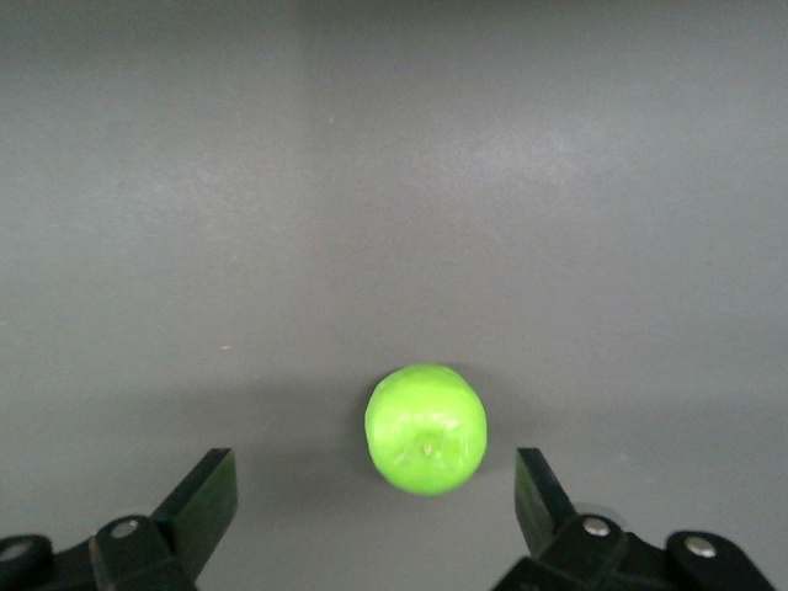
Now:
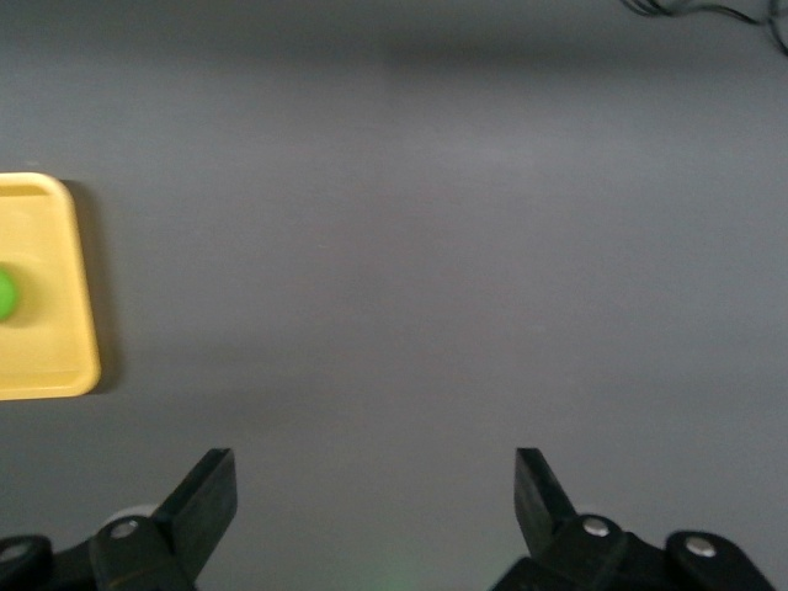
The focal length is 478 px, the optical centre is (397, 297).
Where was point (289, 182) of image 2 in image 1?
[152, 242]
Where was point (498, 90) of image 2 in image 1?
[491, 42]
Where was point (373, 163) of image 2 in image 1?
[288, 193]
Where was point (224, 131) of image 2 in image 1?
[40, 170]
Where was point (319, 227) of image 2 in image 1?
[208, 312]
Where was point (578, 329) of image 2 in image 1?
[697, 451]
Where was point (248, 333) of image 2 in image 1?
[109, 502]
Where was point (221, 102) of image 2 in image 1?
[29, 124]
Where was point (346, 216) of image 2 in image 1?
[252, 288]
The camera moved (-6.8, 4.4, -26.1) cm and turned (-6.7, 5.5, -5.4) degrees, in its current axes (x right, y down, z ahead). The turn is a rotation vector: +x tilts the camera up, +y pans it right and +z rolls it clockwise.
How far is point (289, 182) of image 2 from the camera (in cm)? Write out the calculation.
In image 1: (152, 242)
Lens distortion: small
Corrected for the turn = (152, 242) rotated by (6.7, -5.5, 5.4) degrees = (94, 152)
Shift in x = 94 - 289 = -195 px
Pixels from centre = 94 - 397 = -303 px
Depth = (focal length × move right - pixels from centre × move ahead) / shift = (478 × (-6.8) - (-303) × (-26.1)) / (-195) = (-3250.4 - 7908.3) / (-195) = -11158.7 / (-195) = 57.2 cm
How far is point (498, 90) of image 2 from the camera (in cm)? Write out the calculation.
In image 1: (491, 42)
Lens distortion: small
Corrected for the turn = (491, 42) rotated by (6.7, -5.5, 5.4) degrees = (477, -21)
Shift in y = -21 - 90 = -111 px
Pixels from centre = -21 - 297 = -318 px
Depth = (focal length × move down - pixels from centre × move ahead) / shift = (478 × 4.4 - (-318) × (-26.1)) / (-111) = (2103.2 - 8299.8) / (-111) = -6196.6 / (-111) = 55.8 cm
